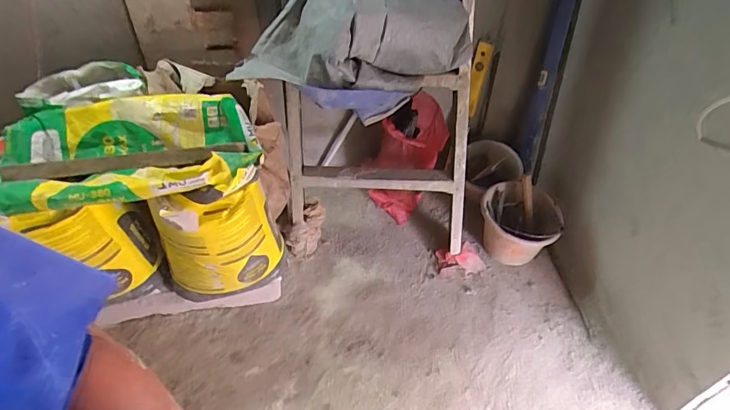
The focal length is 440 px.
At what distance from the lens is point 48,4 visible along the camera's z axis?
1246 millimetres

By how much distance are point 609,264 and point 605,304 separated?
0.13m

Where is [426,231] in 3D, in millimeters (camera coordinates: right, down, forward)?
(239, 101, 1700)

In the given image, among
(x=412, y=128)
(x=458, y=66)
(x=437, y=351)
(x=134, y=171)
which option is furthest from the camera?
(x=412, y=128)

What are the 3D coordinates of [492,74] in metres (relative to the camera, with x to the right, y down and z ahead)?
(0.503, -0.515, 1.744)

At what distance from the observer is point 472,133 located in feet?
6.42

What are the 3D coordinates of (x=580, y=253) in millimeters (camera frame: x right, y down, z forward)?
(757, 169, 1542)

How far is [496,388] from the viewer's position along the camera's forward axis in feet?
4.16

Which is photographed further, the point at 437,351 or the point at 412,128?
the point at 412,128

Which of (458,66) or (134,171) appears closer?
(134,171)

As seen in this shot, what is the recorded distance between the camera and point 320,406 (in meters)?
1.25

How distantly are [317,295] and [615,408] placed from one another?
37.04 inches

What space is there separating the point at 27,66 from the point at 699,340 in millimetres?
1972

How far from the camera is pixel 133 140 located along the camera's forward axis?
1163 millimetres

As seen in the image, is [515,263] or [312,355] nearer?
[312,355]

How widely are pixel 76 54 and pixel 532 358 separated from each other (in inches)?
63.99

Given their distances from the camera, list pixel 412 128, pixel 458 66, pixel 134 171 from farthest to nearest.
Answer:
1. pixel 412 128
2. pixel 458 66
3. pixel 134 171

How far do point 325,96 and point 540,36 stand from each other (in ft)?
3.20

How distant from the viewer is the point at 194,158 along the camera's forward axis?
106.8cm

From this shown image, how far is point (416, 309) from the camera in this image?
1449 millimetres

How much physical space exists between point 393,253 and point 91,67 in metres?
1.11

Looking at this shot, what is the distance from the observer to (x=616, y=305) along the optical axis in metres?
1.41

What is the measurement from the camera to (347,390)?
4.214ft
